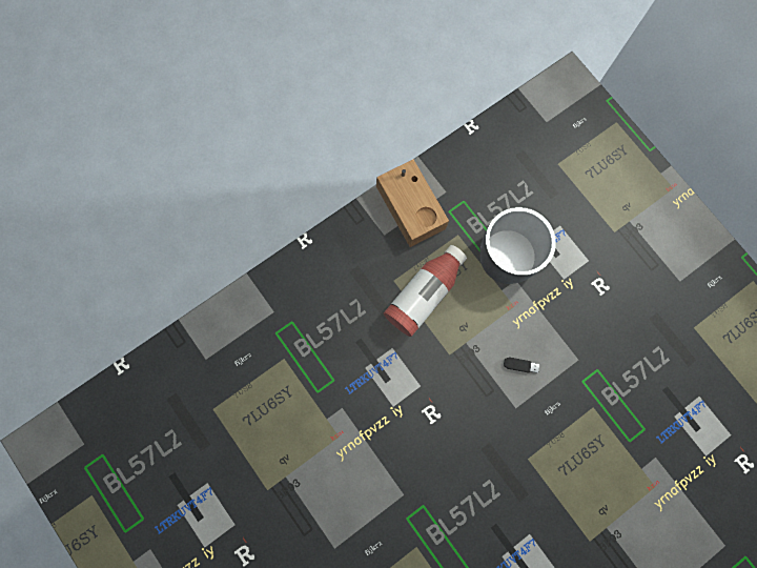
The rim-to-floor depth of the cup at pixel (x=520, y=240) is 7.6cm.
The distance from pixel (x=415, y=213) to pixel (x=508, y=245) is 14.6cm.
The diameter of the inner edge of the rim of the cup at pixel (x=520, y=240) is 8.5cm.
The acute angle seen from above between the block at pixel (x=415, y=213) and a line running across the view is 62 degrees.
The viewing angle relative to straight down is 13 degrees.
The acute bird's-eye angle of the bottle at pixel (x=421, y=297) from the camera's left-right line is 50 degrees.
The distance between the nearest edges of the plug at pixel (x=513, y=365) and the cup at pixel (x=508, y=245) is 10.4cm.
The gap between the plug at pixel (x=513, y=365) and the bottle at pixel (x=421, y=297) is 12.0cm.
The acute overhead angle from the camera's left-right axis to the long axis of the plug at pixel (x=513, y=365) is 11 degrees.
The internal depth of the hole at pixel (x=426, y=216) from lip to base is 0.8cm.
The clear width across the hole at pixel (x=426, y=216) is 3.0cm.
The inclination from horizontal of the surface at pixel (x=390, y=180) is 0 degrees.
